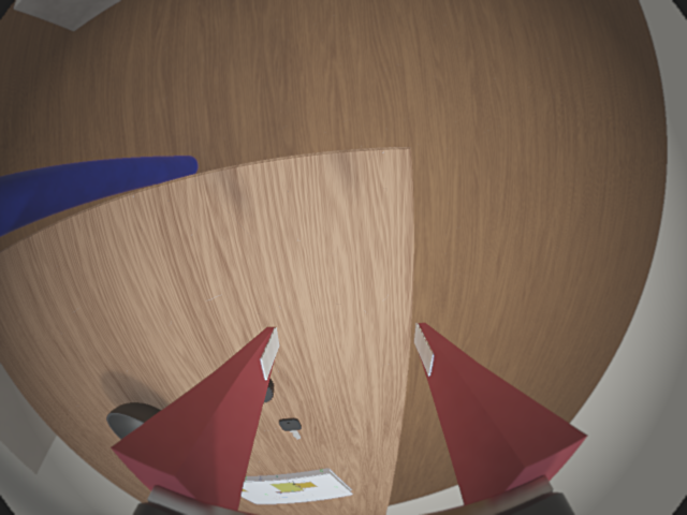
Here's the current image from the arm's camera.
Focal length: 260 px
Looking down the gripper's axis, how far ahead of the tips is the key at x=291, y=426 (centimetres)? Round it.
9 centimetres

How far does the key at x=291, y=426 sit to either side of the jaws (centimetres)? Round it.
6 centimetres left

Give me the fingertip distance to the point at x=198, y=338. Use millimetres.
158 millimetres

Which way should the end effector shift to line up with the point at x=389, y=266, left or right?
right

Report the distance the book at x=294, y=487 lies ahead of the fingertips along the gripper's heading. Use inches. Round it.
4 inches

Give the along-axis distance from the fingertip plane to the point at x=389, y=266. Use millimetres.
83 millimetres

